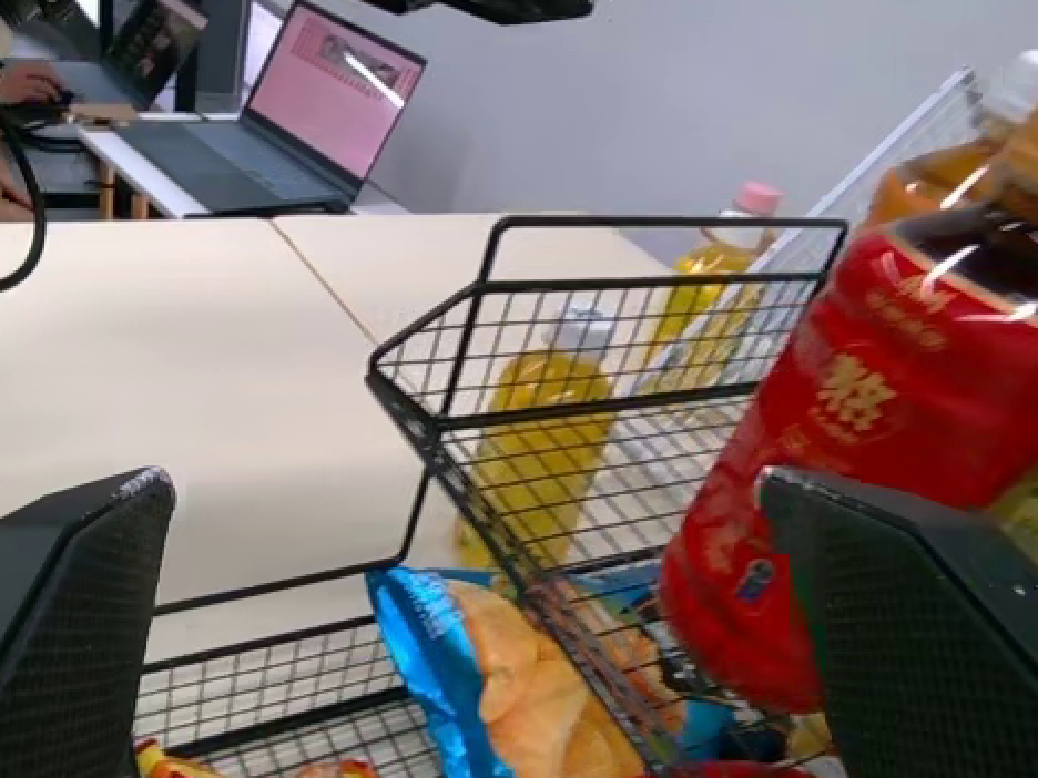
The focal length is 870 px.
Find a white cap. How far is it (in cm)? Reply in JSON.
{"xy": [584, 329], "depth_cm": 38.9}
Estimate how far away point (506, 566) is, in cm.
21.2
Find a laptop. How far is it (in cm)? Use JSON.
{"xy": [307, 136], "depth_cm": 128.6}
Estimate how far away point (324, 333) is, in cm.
63.0
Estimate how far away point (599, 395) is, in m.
0.407
